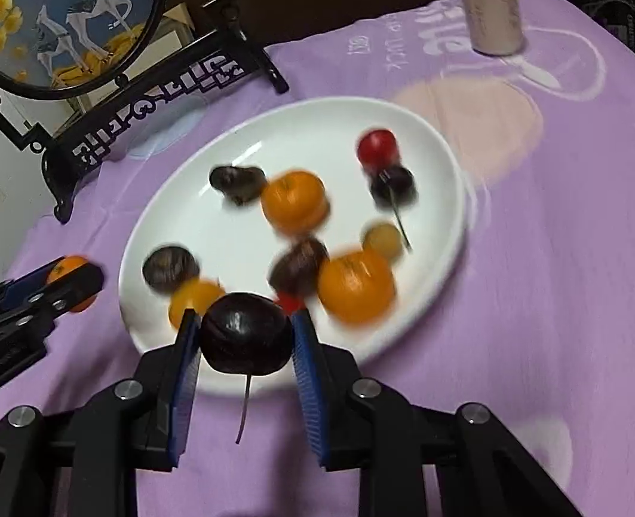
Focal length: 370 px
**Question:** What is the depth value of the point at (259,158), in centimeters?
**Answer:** 32.4 centimetres

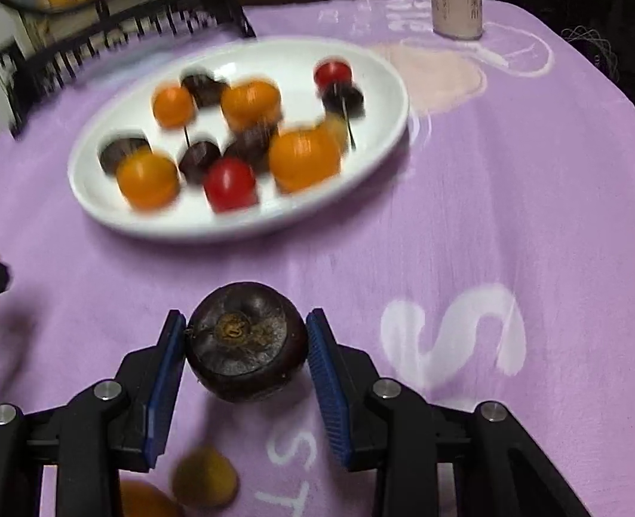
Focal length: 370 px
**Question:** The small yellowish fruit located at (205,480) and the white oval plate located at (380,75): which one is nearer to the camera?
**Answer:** The small yellowish fruit

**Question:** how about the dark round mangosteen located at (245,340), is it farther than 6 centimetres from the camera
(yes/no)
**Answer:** Yes

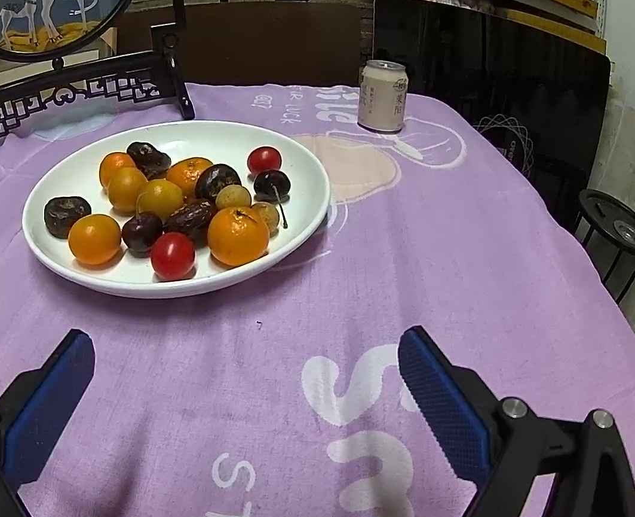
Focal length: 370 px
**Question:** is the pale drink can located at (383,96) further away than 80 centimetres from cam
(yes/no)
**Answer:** No

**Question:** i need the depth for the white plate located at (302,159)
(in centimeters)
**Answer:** 32.9 centimetres

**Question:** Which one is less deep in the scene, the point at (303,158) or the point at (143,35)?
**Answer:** The point at (303,158)

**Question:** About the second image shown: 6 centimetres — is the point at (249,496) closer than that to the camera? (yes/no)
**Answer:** No

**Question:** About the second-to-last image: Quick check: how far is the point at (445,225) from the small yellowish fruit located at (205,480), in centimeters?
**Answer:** 16.5 centimetres

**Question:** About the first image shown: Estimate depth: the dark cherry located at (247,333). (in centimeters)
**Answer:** 10.9 centimetres

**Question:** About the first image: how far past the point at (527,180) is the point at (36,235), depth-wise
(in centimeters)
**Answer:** 24.7 centimetres

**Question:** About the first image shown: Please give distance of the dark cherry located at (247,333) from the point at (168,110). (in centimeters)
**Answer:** 48.0 centimetres

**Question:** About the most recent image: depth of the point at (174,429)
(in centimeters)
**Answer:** 16.1 centimetres

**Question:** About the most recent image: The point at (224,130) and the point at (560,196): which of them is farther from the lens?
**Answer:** The point at (560,196)

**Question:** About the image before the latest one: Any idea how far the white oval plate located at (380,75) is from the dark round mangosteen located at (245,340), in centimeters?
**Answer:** 23.3 centimetres

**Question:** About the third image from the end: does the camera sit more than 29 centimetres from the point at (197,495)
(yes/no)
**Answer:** No

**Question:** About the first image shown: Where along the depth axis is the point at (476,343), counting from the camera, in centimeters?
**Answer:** 17.8 centimetres

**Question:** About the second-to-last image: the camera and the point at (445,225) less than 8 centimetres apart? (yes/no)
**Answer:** No

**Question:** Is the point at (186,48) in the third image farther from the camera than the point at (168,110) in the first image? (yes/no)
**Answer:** Yes

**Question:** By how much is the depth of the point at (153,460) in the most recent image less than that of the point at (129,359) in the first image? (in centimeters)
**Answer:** 10.3 centimetres

